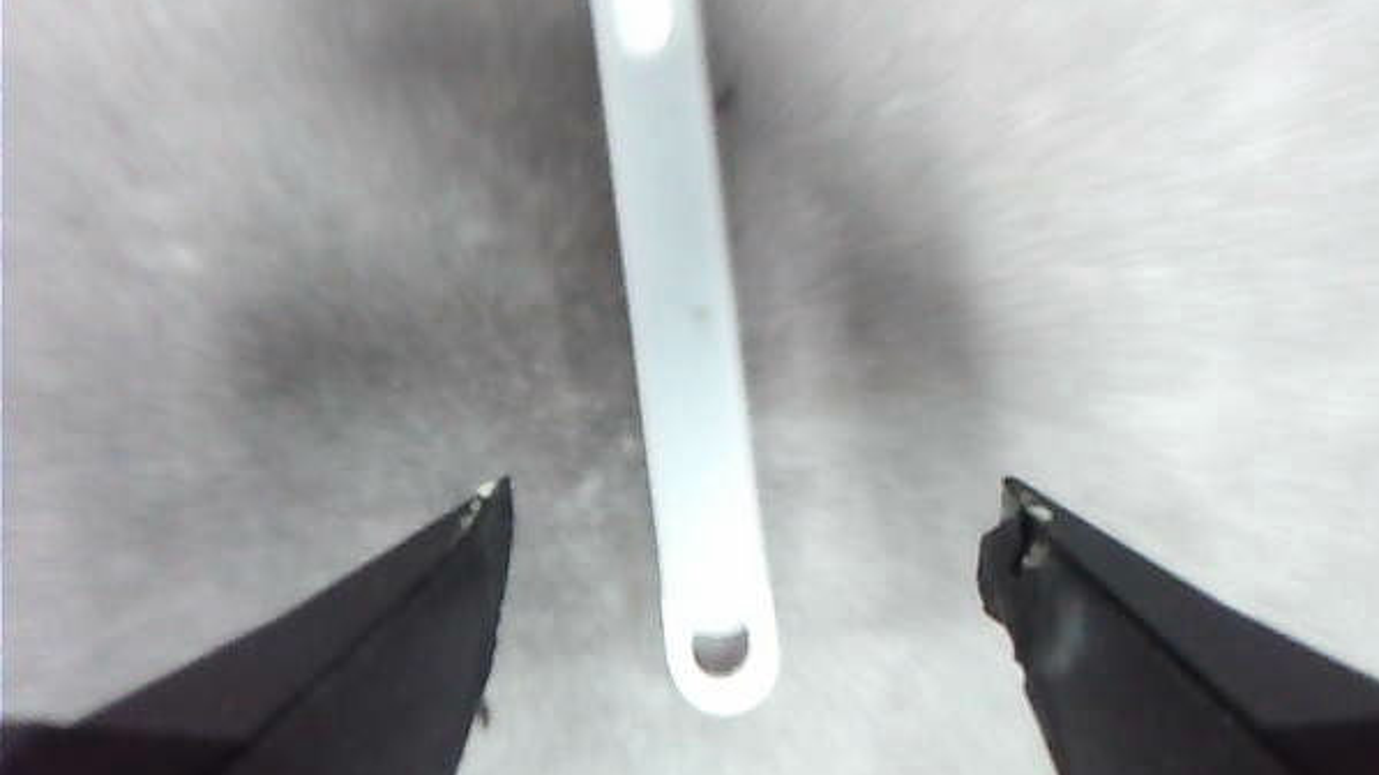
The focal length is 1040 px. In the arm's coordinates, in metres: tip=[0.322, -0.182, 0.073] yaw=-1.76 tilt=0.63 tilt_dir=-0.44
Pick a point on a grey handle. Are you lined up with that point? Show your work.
Grey handle: at (681, 280)
Spot straight below the gripper: (698, 535)
Offset right in the image ~ -0.005 m
Offset up in the image ~ 0.046 m
Image right, in the arm's axes = (cos(yaw), sin(yaw)) = (cos(-1.76), sin(-1.76)) = (-0.188, -0.982)
Image up, in the arm's axes = (-sin(yaw), cos(yaw)) = (0.982, -0.188)
Move = offset right * image right + offset up * image up = -0.005 * (-0.188, -0.982) + 0.046 * (0.982, -0.188) = (0.046, -0.004) m
Goal = tip + move = (0.322, -0.182) + (0.046, -0.004) = (0.368, -0.186) m
Length of the move = sqrt(0.046**2 + (-0.004)**2) = 0.046 m
Lined up (within 0.02 m)? 0.046 >= 0.02, so no
